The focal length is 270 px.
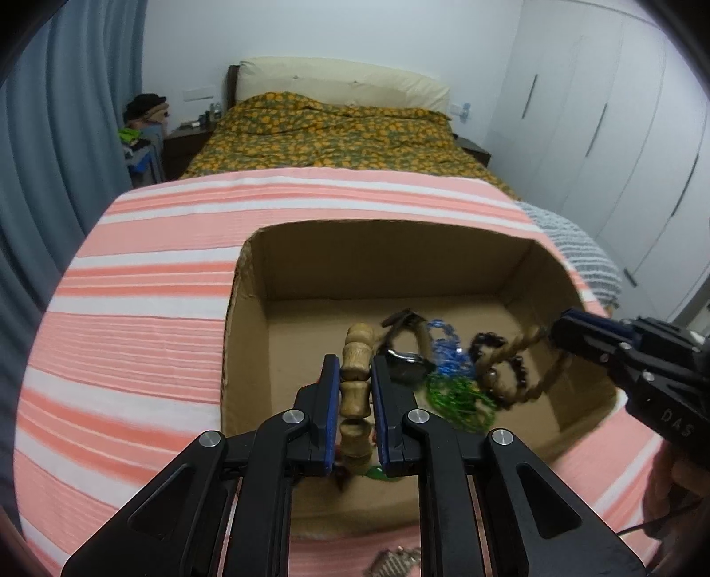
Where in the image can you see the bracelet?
[355, 382]

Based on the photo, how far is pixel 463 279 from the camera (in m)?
0.248

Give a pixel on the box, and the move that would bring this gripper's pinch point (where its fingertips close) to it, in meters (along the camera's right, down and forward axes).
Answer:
(391, 262), offset (0.030, -0.060, 0.087)

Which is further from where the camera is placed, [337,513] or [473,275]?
[473,275]

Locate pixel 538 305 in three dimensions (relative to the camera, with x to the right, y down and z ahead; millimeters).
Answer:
(184, 11, 229)

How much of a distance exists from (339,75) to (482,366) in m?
1.876

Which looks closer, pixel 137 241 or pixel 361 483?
pixel 361 483

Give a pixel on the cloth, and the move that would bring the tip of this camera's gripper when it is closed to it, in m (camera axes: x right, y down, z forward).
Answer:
[133, 311], offset (-0.210, -0.018, 0.070)

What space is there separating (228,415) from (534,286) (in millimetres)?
275

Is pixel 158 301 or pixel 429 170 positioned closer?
pixel 158 301

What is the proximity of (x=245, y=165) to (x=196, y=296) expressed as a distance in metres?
1.060

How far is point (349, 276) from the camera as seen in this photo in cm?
22.1

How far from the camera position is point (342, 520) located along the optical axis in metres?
0.127

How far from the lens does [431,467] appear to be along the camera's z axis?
0.057 metres

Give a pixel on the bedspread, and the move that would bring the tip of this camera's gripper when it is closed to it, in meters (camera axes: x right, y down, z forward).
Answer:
(337,133), offset (-0.093, -0.994, 1.311)

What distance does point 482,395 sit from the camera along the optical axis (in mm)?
189

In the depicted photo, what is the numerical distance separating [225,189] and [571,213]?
1.823 metres

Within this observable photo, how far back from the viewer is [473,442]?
7.0cm

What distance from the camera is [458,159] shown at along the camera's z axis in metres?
1.438

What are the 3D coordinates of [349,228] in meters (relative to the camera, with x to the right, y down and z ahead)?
(-0.003, -0.046, 0.188)

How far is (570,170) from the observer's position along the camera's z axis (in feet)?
3.861
